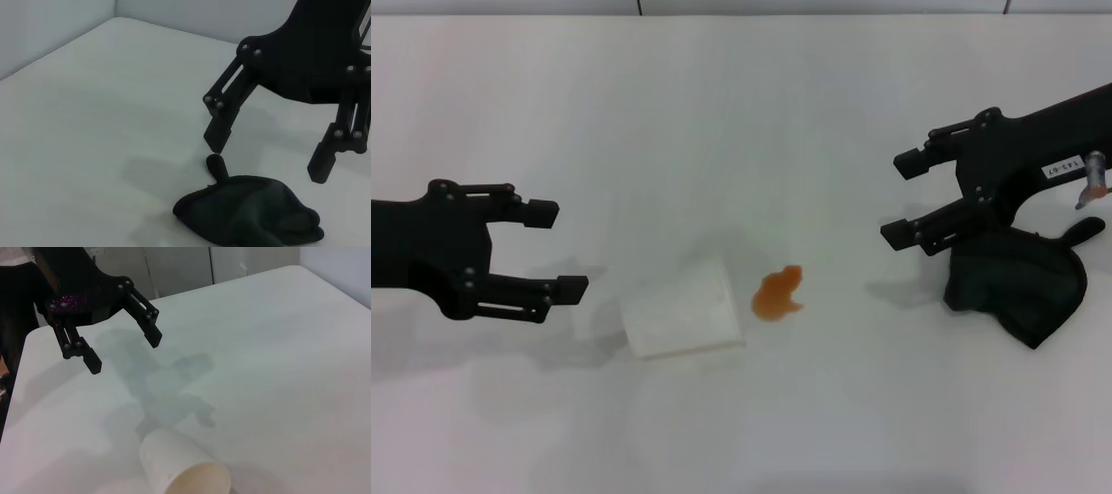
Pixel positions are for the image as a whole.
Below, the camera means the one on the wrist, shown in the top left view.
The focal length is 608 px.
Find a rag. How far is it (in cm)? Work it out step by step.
Location: (247, 216)
Opposite edges: (199, 190), (310, 242)
Span in pixels = sqrt((310 - 199)**2 + (242 - 190)**2) = 123 px
True span ~ 10.1 cm
Depth = focal length * true span / span in pixels = 608 * 10.1 / 123 = 49.9 cm
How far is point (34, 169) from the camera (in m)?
0.565
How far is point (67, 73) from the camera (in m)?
0.758
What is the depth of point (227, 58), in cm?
85.8
